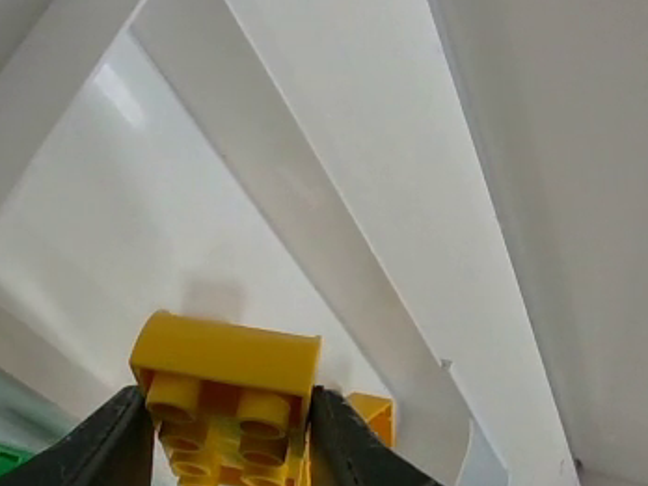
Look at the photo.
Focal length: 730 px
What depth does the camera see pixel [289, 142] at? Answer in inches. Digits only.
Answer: 8.5
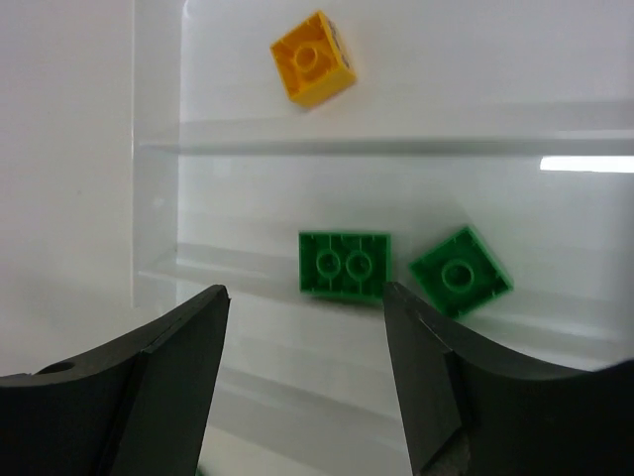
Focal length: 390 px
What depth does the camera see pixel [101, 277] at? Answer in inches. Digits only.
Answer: 12.2
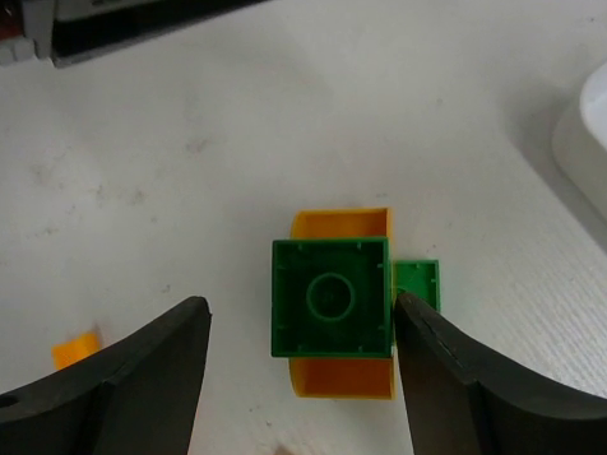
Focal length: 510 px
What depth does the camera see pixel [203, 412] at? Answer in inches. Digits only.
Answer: 8.0
